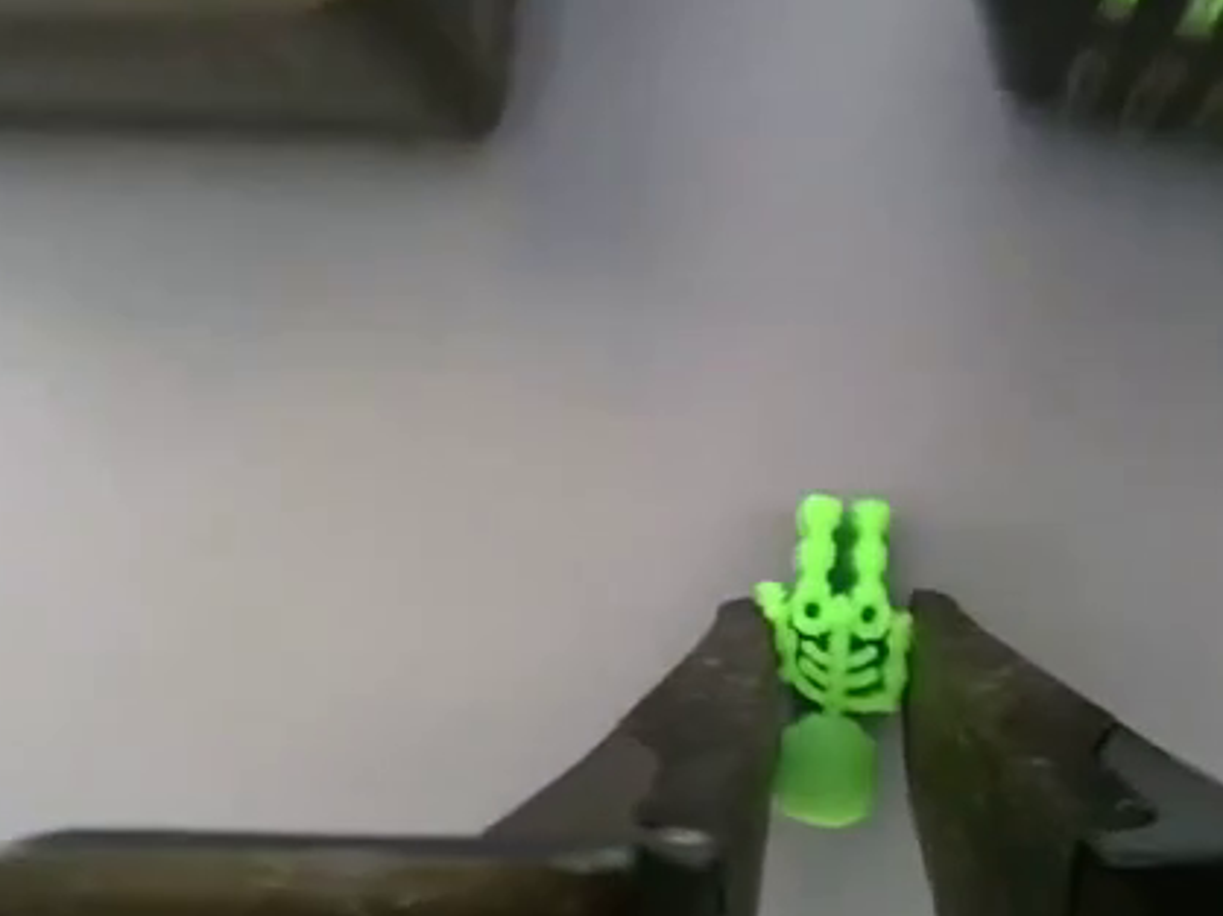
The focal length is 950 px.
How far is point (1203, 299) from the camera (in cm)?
10.8
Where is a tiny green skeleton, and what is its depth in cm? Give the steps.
Position in the image: (841, 633)
Edges: (821, 494), (855, 820)
Apparent size = √((855 − 821)² + (820 − 494)²) = 328 px
Real size ≈ 3.6 cm
Distance from the camera = focal length × real size / apparent size = 950 × 3.6 / 328 = 10.4 cm
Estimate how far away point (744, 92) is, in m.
0.12
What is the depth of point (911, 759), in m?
0.09
